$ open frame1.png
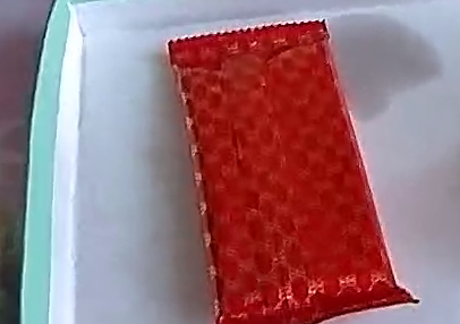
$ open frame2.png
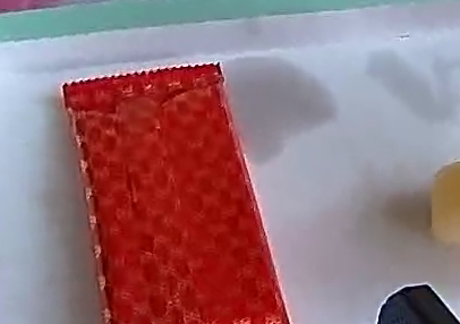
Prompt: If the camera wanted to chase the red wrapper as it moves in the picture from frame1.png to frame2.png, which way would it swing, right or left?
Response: left

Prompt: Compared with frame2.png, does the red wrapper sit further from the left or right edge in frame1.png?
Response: left

